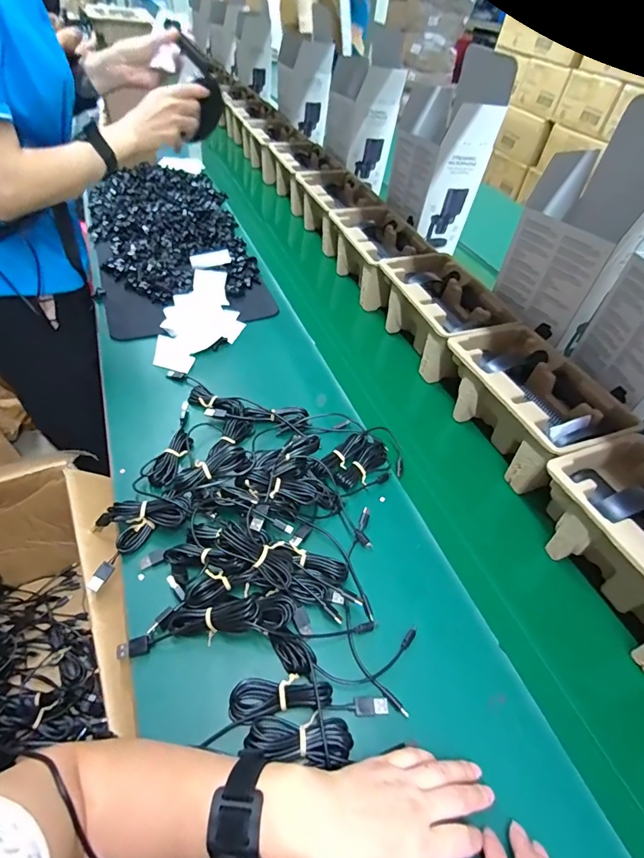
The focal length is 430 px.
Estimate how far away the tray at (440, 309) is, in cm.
74.6
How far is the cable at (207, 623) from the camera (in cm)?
41.4
